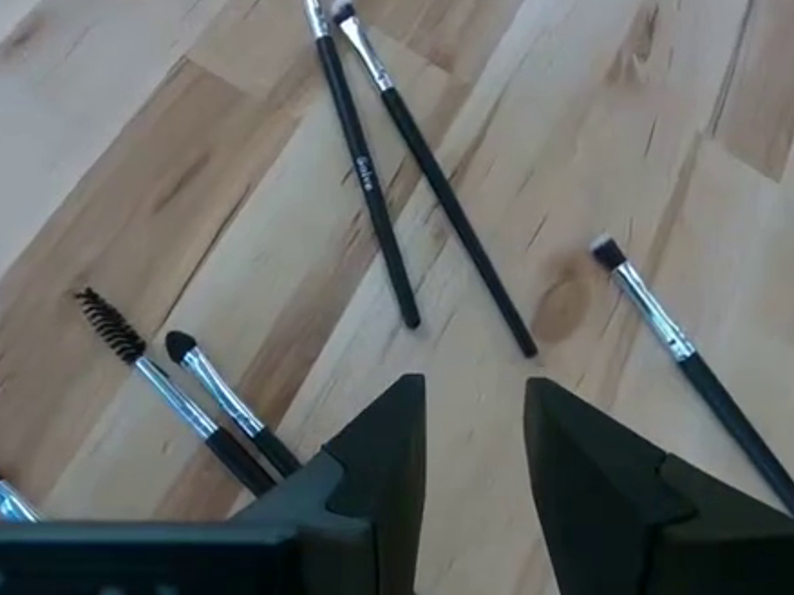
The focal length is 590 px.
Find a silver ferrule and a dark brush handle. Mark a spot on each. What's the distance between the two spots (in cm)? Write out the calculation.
Silver ferrule: pixel (664, 326), depth ~ 21.0 cm
Dark brush handle: pixel (406, 125), depth ~ 20.3 cm
Difference in the image plane ~ 11.6 cm
Depth difference = 21.0 - 20.3 = 0.7 cm
Straight-line distance = sqrt(difference in the image plane**2 + depth difference**2) = sqrt(11.6**2 + 0.7**2) = 11.6 cm
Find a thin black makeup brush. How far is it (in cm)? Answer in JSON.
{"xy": [606, 252], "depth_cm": 21.2}
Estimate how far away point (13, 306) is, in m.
0.162
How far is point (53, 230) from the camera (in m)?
0.169
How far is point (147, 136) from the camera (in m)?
0.182
